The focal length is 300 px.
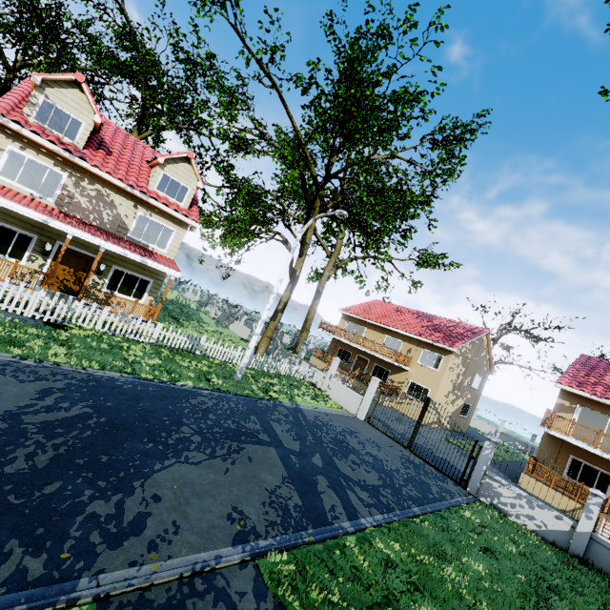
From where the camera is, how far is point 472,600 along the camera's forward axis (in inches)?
234

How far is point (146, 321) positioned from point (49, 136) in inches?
340

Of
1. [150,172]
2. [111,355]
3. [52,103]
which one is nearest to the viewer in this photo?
[111,355]

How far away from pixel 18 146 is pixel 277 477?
16.1 m

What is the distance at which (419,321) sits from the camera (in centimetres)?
3070

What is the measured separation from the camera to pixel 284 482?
7637 millimetres

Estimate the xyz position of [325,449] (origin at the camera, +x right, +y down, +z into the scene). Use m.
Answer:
(0.73, 5.15, 10.88)

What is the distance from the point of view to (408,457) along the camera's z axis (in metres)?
14.1

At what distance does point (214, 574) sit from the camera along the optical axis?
446 cm

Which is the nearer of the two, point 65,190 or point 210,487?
point 210,487

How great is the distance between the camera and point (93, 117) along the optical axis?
44.6 feet

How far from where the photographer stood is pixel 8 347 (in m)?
8.23

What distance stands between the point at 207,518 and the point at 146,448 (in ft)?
7.25

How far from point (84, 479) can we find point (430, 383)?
83.1ft

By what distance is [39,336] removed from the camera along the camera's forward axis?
9508 mm

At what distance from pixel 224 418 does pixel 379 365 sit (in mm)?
22186

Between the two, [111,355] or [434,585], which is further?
[111,355]

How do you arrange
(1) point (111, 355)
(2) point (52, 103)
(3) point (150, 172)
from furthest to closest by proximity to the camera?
(3) point (150, 172) > (2) point (52, 103) > (1) point (111, 355)

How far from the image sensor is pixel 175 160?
15.9m

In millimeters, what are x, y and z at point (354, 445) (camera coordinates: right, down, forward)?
(2024, 5798, 12578)

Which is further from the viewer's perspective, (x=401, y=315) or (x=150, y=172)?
(x=401, y=315)

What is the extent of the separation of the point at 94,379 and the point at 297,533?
22.6ft

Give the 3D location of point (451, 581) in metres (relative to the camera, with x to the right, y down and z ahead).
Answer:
(3.06, 5.79, 6.38)
